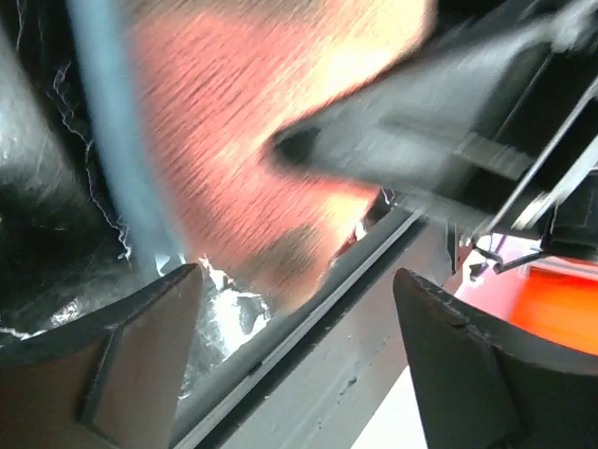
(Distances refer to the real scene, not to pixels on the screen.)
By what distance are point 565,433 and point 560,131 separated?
90 millimetres

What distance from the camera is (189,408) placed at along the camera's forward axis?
0.651 ft

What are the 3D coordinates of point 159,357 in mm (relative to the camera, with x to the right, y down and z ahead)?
(-37, 35, 109)

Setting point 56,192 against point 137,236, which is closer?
point 56,192

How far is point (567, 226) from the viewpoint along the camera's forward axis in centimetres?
38.9

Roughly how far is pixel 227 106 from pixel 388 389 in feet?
1.059

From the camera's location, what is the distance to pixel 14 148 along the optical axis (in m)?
0.122

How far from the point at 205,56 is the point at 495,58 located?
7.6cm

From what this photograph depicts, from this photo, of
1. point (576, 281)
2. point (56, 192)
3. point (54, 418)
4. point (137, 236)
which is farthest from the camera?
point (576, 281)

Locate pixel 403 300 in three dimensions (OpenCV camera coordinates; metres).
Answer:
(0.036, 0.026, 0.141)

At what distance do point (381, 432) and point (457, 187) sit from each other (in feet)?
1.014

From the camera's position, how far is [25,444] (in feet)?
0.200

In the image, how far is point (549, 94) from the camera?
0.117 metres

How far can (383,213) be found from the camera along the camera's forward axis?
0.307 meters

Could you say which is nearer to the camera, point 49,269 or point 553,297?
point 49,269

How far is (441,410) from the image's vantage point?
10.2cm

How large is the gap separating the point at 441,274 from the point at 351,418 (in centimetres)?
17.2

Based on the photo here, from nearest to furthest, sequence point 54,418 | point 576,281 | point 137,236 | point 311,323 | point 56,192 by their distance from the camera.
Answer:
point 54,418, point 56,192, point 137,236, point 311,323, point 576,281

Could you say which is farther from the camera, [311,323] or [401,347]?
[401,347]

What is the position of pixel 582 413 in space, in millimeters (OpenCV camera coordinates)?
(36, 24, 52)

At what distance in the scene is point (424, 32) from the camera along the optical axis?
0.112 m

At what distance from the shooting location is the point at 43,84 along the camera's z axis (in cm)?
12.5

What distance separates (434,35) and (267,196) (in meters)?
0.066
